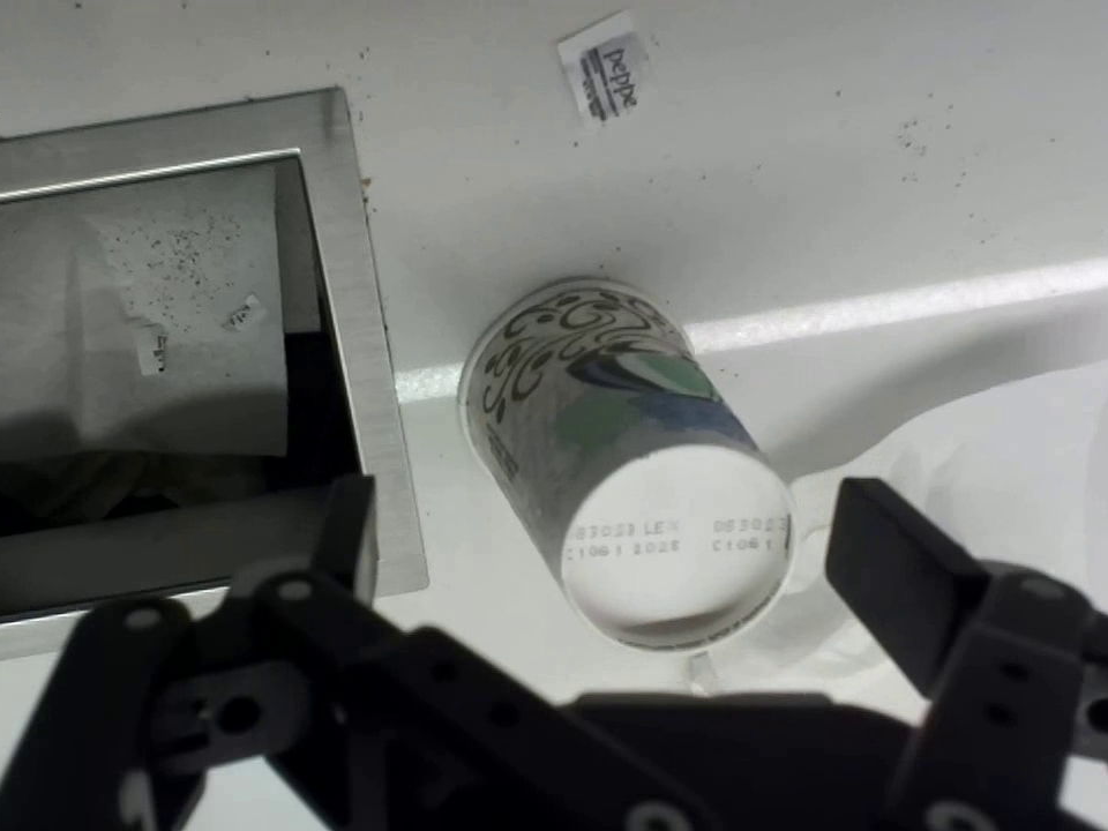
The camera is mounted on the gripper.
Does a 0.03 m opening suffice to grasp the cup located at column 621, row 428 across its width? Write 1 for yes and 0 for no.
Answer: 0
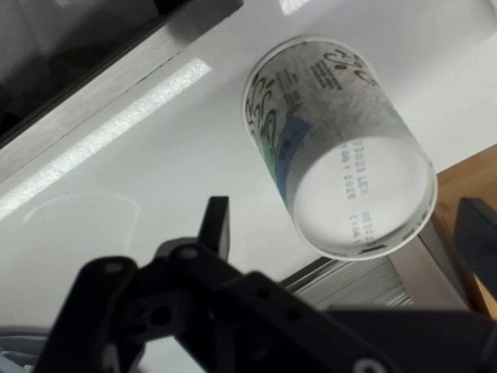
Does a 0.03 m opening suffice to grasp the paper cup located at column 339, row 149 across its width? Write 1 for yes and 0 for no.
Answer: 0
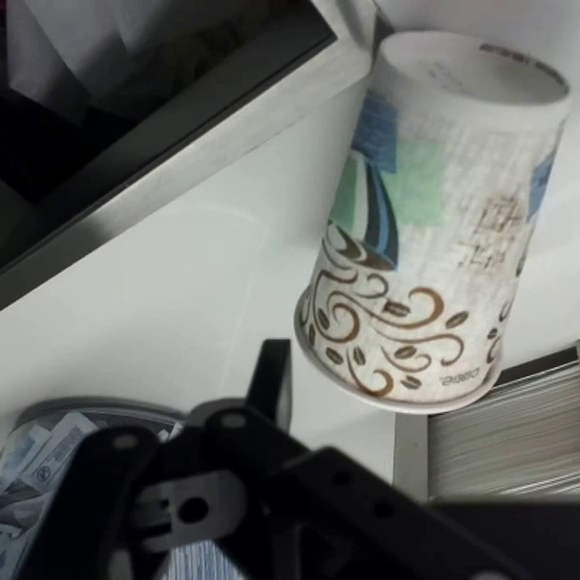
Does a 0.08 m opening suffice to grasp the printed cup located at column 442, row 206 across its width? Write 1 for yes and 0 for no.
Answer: 1
